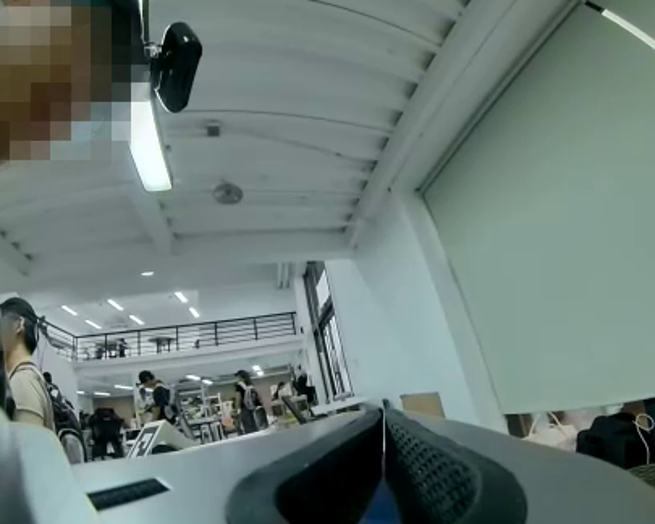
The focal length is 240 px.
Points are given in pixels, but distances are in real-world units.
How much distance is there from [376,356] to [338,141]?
2.036 metres

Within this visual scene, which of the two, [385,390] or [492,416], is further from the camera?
[385,390]

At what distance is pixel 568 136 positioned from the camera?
752 mm

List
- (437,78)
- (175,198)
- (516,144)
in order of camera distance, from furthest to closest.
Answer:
(175,198) > (437,78) > (516,144)

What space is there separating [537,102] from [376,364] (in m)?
2.550

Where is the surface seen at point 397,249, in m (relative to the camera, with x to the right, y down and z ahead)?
(0.561, -0.107, 1.942)

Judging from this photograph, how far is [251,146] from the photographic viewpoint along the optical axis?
1757 millimetres

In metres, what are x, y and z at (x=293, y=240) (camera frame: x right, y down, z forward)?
(-0.366, -0.235, 2.684)

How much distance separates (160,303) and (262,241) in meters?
4.716

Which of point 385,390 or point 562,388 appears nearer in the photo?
point 562,388

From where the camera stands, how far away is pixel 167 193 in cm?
194.9

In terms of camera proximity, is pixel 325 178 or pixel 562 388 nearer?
pixel 562 388

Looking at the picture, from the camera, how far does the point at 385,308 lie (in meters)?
2.146

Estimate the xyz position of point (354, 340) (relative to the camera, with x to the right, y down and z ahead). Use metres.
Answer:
(0.320, 0.971, 2.913)

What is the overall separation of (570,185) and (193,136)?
2.236 meters

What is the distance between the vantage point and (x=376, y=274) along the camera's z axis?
2.327m

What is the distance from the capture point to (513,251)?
1098mm

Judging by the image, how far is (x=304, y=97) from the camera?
58.81 inches

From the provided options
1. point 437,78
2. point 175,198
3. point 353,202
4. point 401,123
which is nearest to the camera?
point 437,78

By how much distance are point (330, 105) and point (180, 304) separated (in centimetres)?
592.0

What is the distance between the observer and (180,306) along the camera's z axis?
5.769m

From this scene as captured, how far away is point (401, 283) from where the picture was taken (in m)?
1.888

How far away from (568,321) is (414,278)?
106.5 cm
